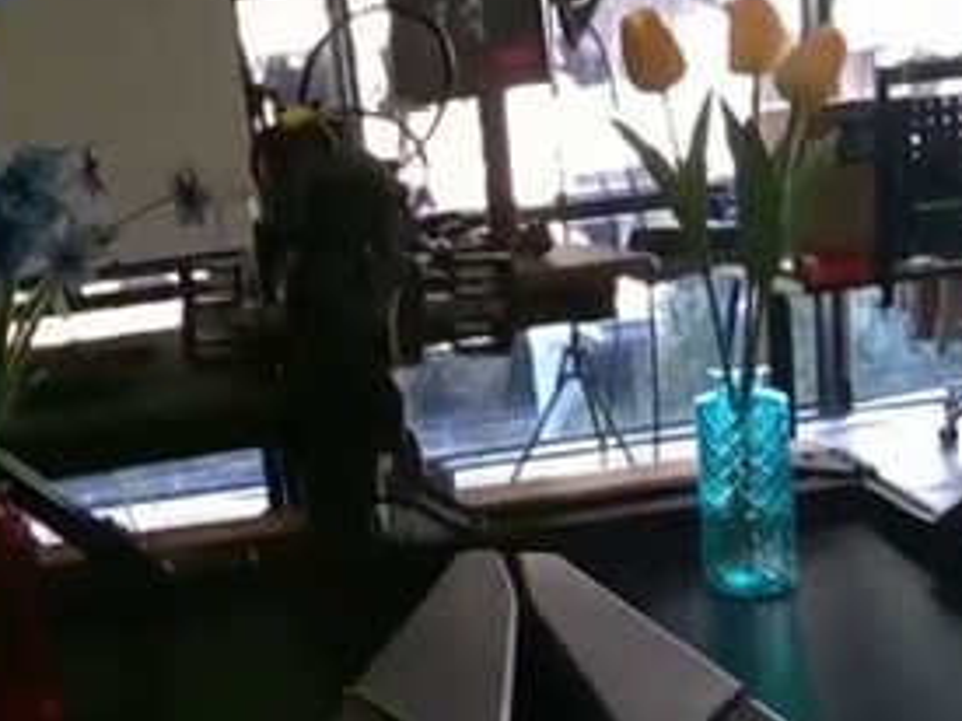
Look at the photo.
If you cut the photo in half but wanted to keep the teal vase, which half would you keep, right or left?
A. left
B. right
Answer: B
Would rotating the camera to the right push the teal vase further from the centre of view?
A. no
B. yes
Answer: A
